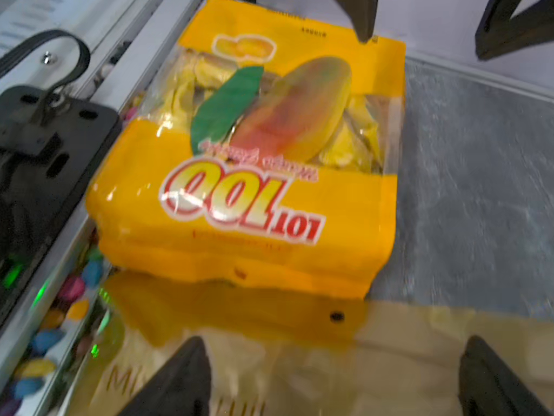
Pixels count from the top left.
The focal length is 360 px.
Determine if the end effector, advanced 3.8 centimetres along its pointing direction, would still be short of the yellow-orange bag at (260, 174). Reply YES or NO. YES
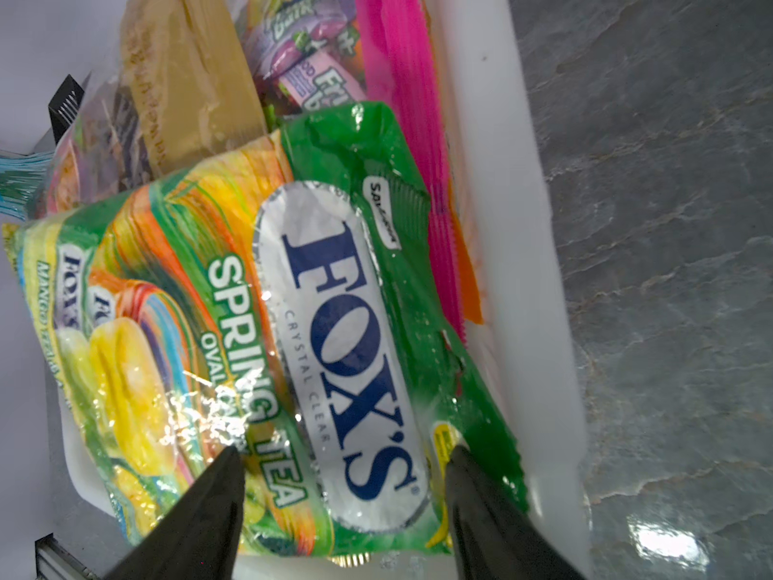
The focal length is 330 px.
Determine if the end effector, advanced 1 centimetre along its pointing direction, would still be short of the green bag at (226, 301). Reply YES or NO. YES
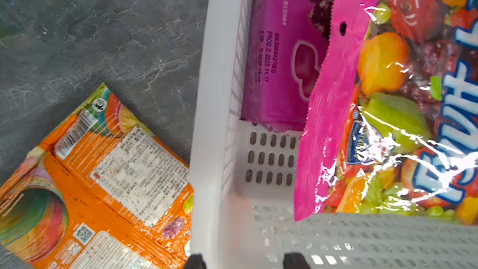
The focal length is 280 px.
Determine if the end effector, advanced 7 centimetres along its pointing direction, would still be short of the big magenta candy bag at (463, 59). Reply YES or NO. YES
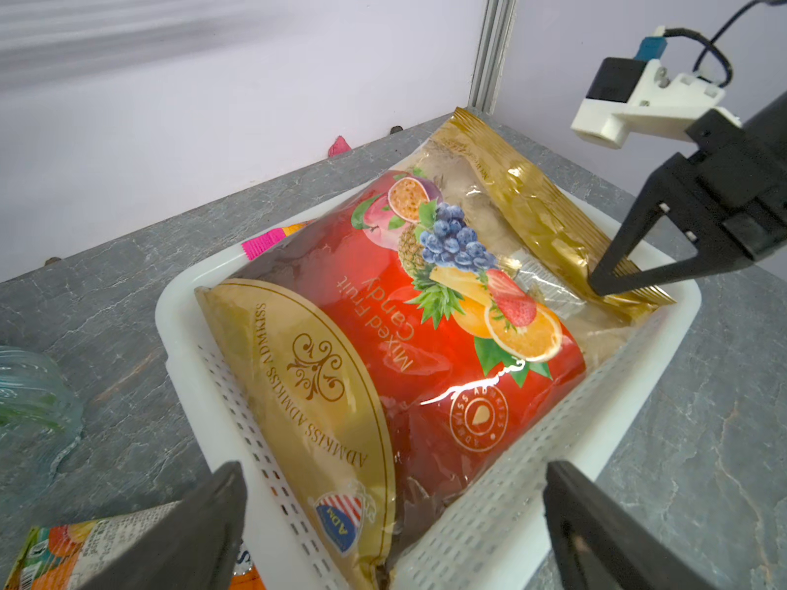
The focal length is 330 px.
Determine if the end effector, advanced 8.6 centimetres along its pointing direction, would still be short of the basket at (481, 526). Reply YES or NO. NO
